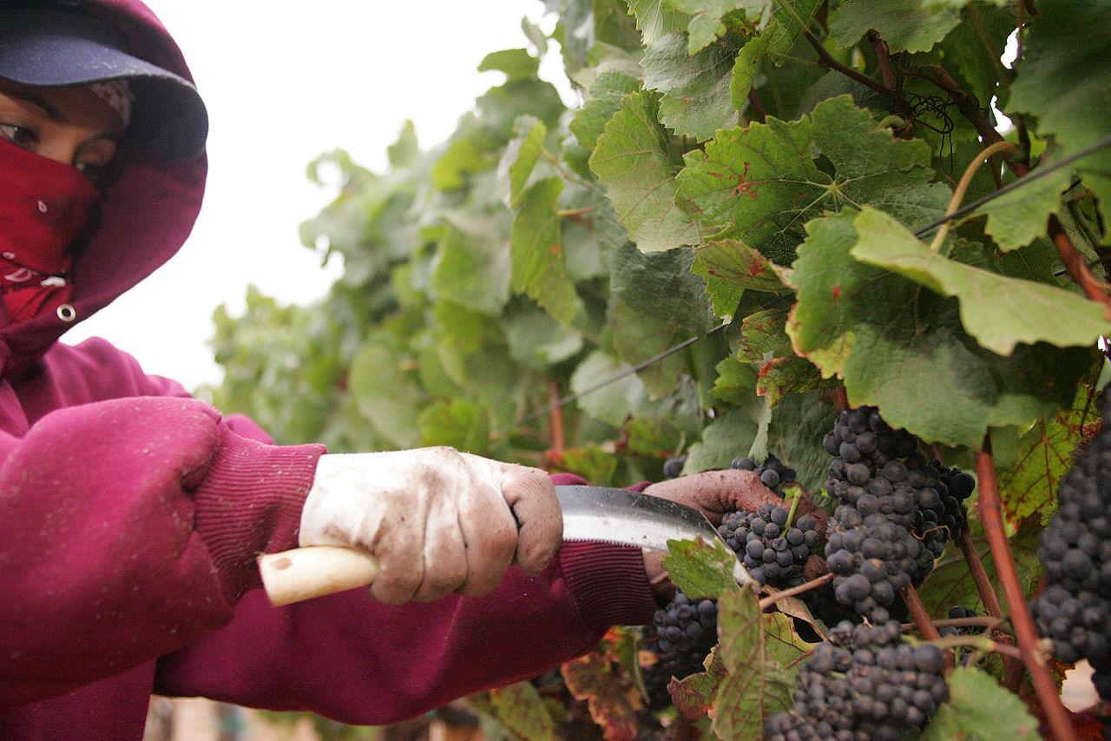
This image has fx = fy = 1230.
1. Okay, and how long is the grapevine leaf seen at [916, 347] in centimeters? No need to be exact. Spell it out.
Thirteen centimetres
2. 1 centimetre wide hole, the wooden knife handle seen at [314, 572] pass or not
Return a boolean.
False
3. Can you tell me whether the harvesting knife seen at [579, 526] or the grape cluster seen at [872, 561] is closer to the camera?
The grape cluster
